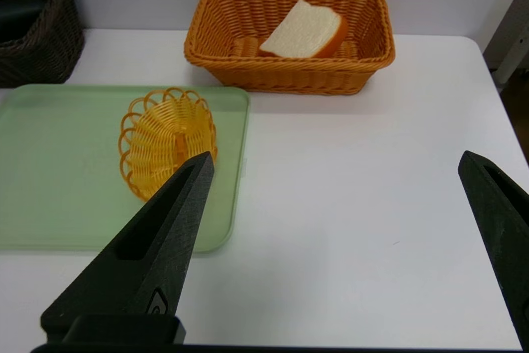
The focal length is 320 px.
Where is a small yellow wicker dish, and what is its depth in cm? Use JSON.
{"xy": [168, 129], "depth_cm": 45.6}
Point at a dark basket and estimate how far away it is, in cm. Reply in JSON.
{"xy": [36, 58], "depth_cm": 46.1}
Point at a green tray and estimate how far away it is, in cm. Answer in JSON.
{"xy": [62, 202], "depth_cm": 41.1}
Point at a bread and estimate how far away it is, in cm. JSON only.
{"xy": [307, 36], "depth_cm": 47.3}
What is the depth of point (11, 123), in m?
0.479
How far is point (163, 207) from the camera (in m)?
0.091
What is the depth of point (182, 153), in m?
0.438
